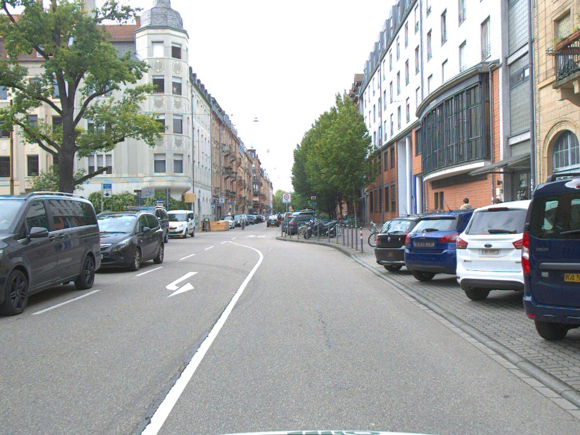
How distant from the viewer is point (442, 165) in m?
31.1

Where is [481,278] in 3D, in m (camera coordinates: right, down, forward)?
(2.98, 0.90, 9.03)

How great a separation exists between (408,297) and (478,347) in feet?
12.9

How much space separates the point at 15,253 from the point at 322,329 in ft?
16.3

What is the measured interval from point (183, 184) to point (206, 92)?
2465cm

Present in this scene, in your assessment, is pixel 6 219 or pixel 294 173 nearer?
pixel 6 219

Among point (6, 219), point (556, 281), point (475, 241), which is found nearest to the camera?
point (556, 281)

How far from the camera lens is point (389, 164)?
53.4 m

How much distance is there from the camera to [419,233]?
12.0 meters

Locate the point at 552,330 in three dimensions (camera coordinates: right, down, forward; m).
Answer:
(2.99, 1.23, 6.63)

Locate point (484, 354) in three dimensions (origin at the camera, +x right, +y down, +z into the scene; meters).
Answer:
(2.10, 1.41, 6.29)

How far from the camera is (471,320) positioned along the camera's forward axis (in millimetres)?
8051

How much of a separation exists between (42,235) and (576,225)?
26.5 feet

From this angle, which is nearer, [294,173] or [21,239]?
[21,239]

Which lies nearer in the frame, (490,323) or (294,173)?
(490,323)

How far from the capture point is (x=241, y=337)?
23.6 feet

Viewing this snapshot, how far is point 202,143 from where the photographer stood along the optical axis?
73.6 metres

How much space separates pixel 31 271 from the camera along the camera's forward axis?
974 centimetres

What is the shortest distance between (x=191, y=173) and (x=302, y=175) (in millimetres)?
16776

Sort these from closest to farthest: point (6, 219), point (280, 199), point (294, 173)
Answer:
point (6, 219), point (280, 199), point (294, 173)

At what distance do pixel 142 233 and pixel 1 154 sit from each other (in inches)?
1848

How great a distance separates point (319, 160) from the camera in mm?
52406

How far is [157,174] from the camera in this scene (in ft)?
185
